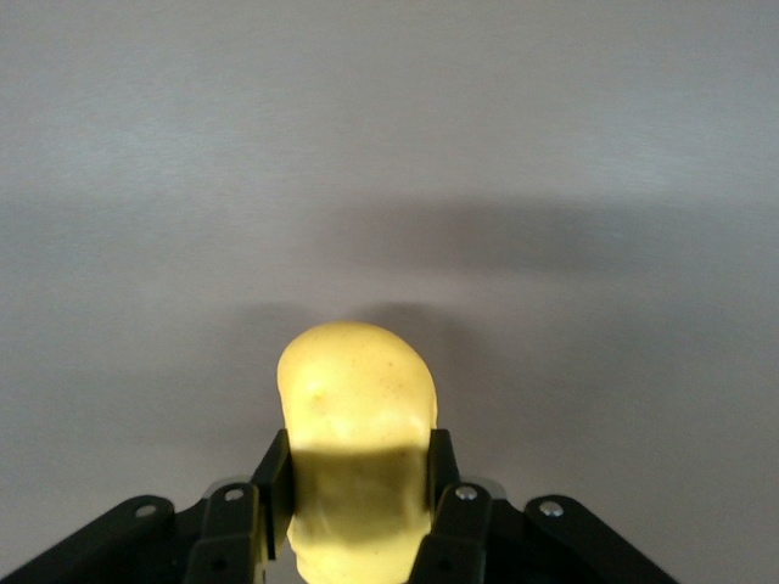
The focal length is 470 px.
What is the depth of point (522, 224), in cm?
19.3
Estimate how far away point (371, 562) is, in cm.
14.1
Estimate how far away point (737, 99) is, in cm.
18.5
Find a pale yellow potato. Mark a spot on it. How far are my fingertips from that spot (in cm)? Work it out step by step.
Where the fingertips would meet: at (363, 475), depth ~ 16.4 cm
Pale yellow potato: at (356, 388), depth ~ 14.1 cm
Forward = object depth - fingertip depth = 14.1 - 16.4 = -2.3 cm
Right of the fingertips ~ -0.1 cm
Down from the fingertips ~ -3.5 cm
Total distance = sqrt(forward**2 + right**2 + down**2) = sqrt((-2.3)**2 + (-0.1)**2 + (-3.5)**2) = 4.2 cm
